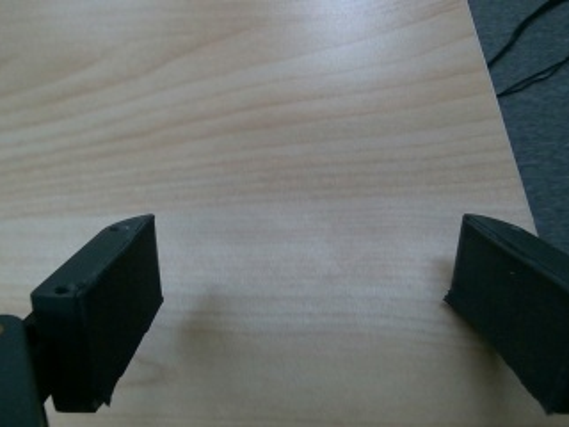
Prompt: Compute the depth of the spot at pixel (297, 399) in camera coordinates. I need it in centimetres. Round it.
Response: Roughly 10 cm.

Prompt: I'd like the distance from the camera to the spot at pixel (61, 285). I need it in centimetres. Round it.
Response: Roughly 6 cm.

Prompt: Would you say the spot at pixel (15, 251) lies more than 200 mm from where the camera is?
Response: No.

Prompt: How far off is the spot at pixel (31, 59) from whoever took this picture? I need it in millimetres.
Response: Roughly 171 mm.

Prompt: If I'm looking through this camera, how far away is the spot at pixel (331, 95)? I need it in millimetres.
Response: Roughly 139 mm.

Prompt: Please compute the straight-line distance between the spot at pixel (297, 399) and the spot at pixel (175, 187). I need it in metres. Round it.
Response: Roughly 0.08 m.

